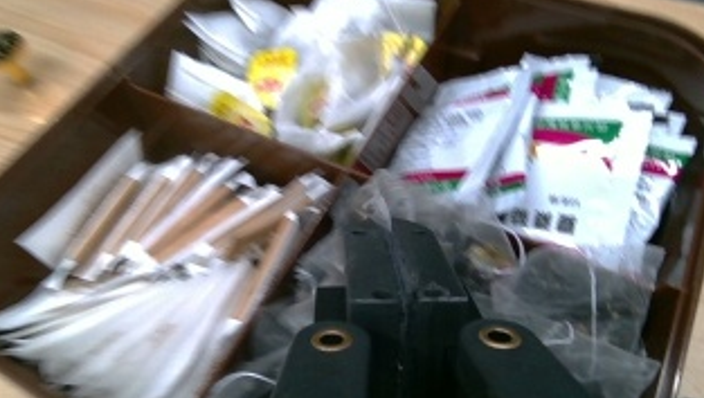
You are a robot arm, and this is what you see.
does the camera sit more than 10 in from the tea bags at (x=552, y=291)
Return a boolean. False
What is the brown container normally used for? Holding and sorting small items
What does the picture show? A dark gripper reaches into a brown divided tray filled with white packets, paper-wrapped sticks and translucent bags with strings.
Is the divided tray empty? No, it's full of items
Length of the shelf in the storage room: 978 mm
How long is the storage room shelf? The storage room shelf is 978 mm long.
